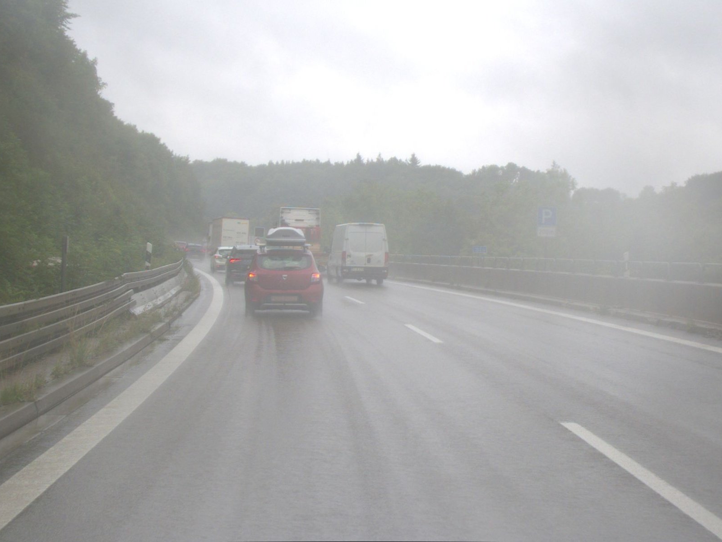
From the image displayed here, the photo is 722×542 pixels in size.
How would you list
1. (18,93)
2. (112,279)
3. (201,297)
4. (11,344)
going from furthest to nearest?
(18,93), (201,297), (112,279), (11,344)

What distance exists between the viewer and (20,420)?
12.7 metres

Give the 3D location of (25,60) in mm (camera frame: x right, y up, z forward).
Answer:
(-15011, 9343, 68959)

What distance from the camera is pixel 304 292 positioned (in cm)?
3271

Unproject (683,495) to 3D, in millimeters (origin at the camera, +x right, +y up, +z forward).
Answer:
(2034, -1406, 9772)

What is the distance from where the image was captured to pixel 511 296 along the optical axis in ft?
158

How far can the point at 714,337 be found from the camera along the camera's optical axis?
26.9m

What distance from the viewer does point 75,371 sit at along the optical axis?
16404 mm

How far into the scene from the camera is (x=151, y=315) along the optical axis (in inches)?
937

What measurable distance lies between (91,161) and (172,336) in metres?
46.9

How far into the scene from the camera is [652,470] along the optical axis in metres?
10.9

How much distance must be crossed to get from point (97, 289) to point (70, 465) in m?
12.4

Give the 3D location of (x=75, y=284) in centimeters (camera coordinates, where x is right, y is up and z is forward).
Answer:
(-427, -20, 2313)

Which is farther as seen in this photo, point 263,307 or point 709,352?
point 263,307

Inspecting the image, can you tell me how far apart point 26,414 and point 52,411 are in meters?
0.23

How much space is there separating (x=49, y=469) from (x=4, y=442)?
1140 mm

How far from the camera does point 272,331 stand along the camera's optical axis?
32.9m

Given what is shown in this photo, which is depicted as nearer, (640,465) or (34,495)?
(34,495)

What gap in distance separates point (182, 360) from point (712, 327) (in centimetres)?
1156

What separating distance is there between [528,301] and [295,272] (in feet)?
39.6

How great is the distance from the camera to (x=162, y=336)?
79.9 feet

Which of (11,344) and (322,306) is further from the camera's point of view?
(322,306)

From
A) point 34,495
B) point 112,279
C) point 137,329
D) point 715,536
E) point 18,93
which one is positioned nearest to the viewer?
point 715,536
